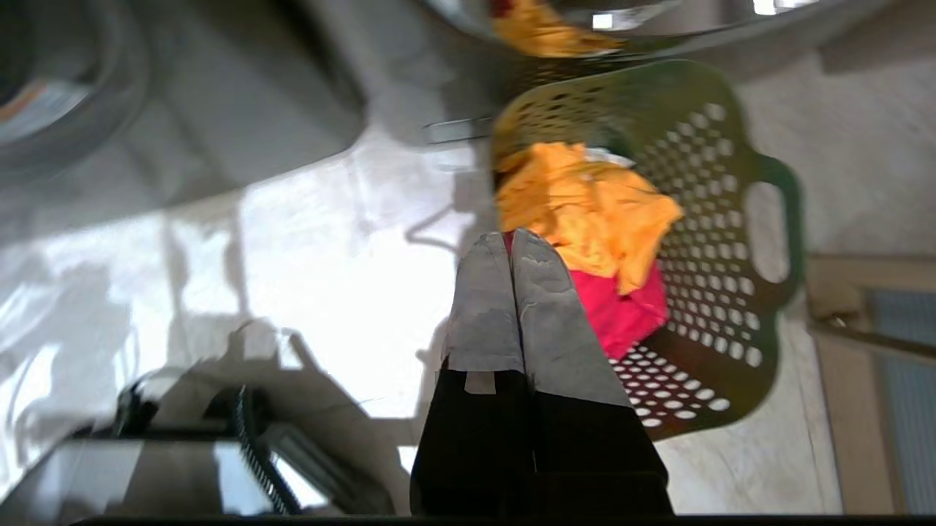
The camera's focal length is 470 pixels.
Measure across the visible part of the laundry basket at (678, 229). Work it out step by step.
Physical size ≈ 37.7 cm
Endpoints: (591, 76), (769, 390)
Apparent size = √((769 − 591)² + (390 − 76)²) = 361 px
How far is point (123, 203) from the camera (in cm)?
66.9
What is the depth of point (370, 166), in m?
0.79
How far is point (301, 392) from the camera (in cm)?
78.3
